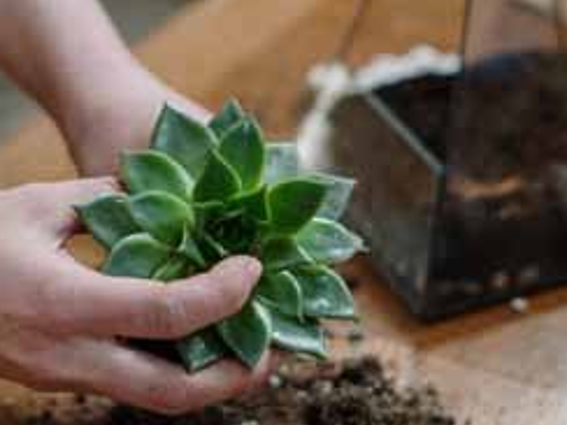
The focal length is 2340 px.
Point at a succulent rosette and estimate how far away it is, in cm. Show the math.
Pixel: (231, 219)
Opposite edges: (131, 152), (354, 317)
Size in the image = √((354 - 131)² + (317 - 152)²) = 277 px
Physical size ≈ 9.4 cm
Depth = focal length · physical size / size in the image = 2340 · 9.4 / 277 = 79.4 cm
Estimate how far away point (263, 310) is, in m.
0.781
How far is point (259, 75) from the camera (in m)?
1.043
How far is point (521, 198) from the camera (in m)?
0.921
